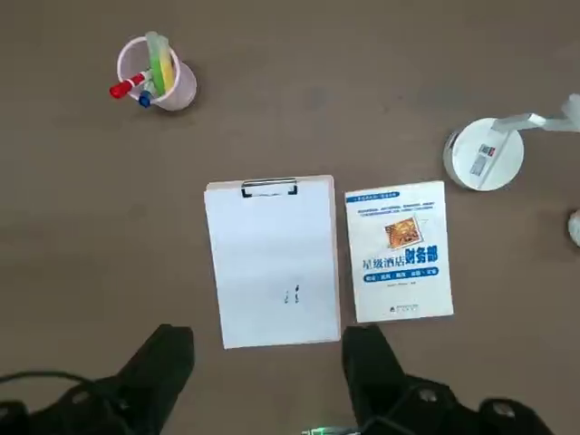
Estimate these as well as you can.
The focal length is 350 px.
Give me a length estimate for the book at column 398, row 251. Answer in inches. Approximately 9.6 inches.
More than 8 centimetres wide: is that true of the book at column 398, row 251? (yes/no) Yes.
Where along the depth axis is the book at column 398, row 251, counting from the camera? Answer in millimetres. The camera is 613 millimetres from the book at column 398, row 251.
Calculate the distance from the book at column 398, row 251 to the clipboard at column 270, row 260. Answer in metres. approx 0.226 metres
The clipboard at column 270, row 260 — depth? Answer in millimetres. It's 628 millimetres away.
